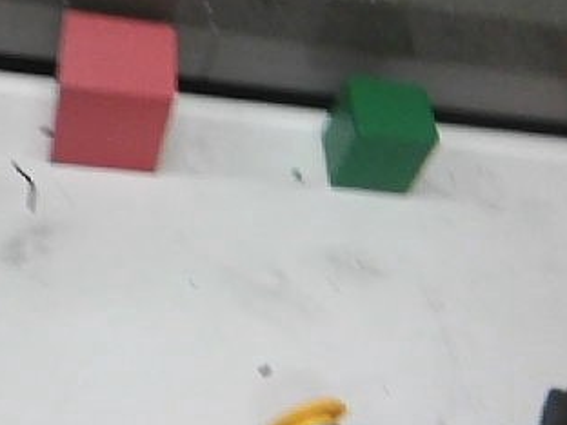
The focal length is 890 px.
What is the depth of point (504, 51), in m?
0.527
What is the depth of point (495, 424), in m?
0.435
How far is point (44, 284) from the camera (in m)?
0.430
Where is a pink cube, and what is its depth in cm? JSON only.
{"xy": [117, 60], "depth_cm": 45.7}
